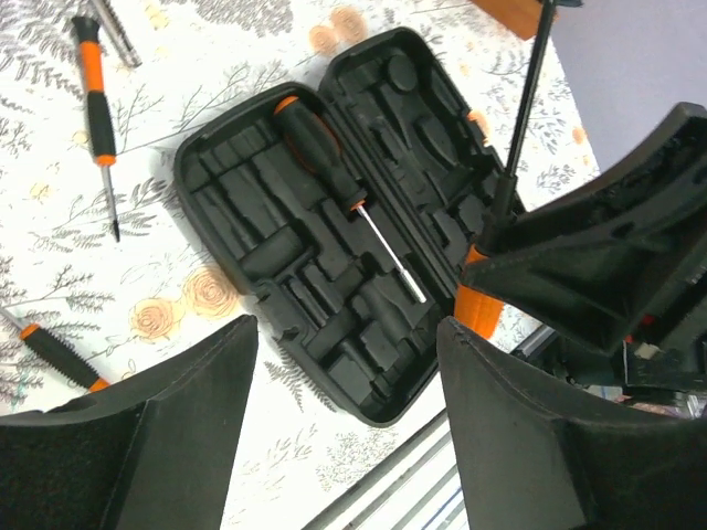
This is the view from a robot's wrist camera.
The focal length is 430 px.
1. Can you tell if the spot at pixel (x=94, y=262) is closer to the camera than the spot at pixel (x=229, y=72)? Answer yes or no.
Yes.
2. Can you tell if the spot at pixel (x=622, y=149) is closer to the camera than the spot at pixel (x=313, y=340)? Answer yes or no.
No.
3. Can you tell if the spot at pixel (x=189, y=294) is closer to the camera than the spot at pixel (x=347, y=65)? Answer yes or no.
Yes.
4. What's the depth of the spot at pixel (x=243, y=148) in this frame? Answer in mm.
319 millimeters.
5. Compute the norm of the vector from the spot at pixel (x=313, y=340) to the spot at pixel (x=622, y=149). Answer in mm.
588 millimeters.
6. dist the spot at pixel (x=243, y=148) to the spot at pixel (x=189, y=294)? Answer in mm.
115 millimeters.
